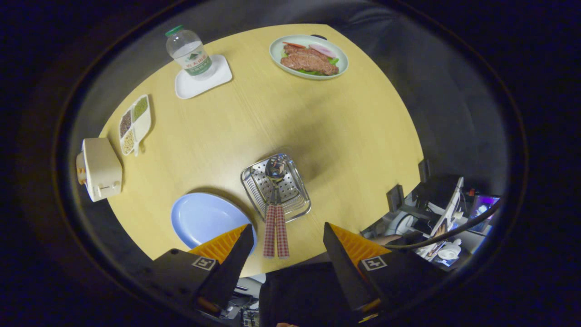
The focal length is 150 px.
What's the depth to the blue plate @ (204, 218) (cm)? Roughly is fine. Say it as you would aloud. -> twenty-seven centimetres
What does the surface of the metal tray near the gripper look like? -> Shiny and dotted with small holes
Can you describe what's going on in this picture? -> A wide-angle view looks down on a light wooden table set with food and tableware, including a plate of what looks like meat with greens, a bottle on a white tray, and a small divided dish. Near the front are a blue plate and a metal tray with patterned-handled utensils resting on it. Two dark gripper jaws with orange-yellow parts reach in from the bottom edge.
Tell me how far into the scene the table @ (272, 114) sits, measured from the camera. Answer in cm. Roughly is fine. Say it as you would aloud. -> twenty-nine centimetres
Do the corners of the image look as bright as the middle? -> No, the corners fade to black around the round fisheye view, while the middle is well lit.
